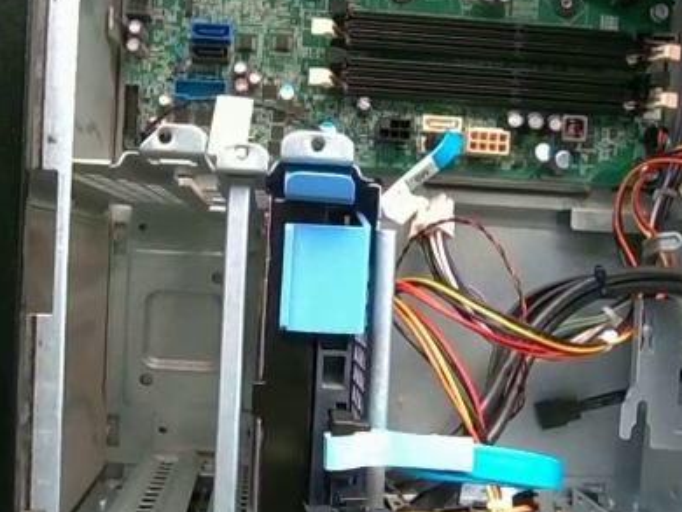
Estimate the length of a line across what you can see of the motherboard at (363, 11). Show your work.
Real size ≈ 24.4 cm
Edge pixels: (125, 3), (668, 22)
Apparent size = √((668 − 125)² + (22 − 3)²) = 543 px
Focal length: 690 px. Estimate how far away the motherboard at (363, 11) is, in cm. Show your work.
Depth = focal length × real size / apparent size = 690 × 24.4 / 543 = 31.0 cm
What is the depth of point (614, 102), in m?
0.308
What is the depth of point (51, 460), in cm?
15.6
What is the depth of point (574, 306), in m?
0.281
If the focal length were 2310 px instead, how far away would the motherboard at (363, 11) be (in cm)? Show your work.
Depth = focal length × real size / apparent size = 2310 × 24.4 / 543 = 103.8 cm
